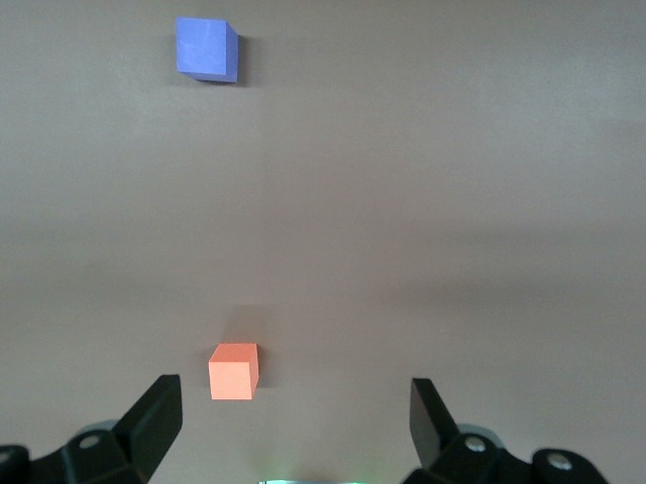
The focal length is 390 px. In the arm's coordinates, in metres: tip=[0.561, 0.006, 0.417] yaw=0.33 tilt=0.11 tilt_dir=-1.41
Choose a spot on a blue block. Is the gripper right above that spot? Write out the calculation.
Blue block: at (207, 40)
Where the gripper would land: (320, 221)
Offset right in the image ≈ -0.128 m
Offset up in the image ≈ 0.230 m
Image right, in the arm's axes = (cos(yaw), sin(yaw)) = (cos(0.33), sin(0.33)) = (0.946, 0.324)
Image up, in the arm's axes = (-sin(yaw), cos(yaw)) = (-0.324, 0.946)
Move = offset right × image right + offset up × image up = -0.128 × (0.946, 0.324) + 0.230 × (-0.324, 0.946) = (-0.196, 0.176) m
Goal = tip + move = (0.561, 0.006) + (-0.196, 0.176) = (0.365, 0.182) m
Distance to move = √((-0.196)² + 0.176²) = 0.263 m
Lined up (within 0.02 m)? 0.263 ≥ 0.02, so no
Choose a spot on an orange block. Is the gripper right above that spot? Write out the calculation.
Orange block: at (234, 373)
Where the gripper would land: (320, 221)
Offset right in the image ≈ -0.129 m
Offset up in the image ≈ -0.215 m
Image right, in the arm's axes = (cos(yaw), sin(yaw)) = (cos(0.33), sin(0.33)) = (0.946, 0.324)
Image up, in the arm's axes = (-sin(yaw), cos(yaw)) = (-0.324, 0.946)
Move = offset right × image right + offset up × image up = -0.129 × (0.946, 0.324) + (-0.215) × (-0.324, 0.946) = (-0.052, -0.245) m
Goal = tip + move = (0.561, 0.006) + (-0.052, -0.245) = (0.509, -0.239) m
Distance to move = √((-0.052)² + (-0.245)²) = 0.250 m
Lined up (within 0.02 m)? 0.250 ≥ 0.02, so no
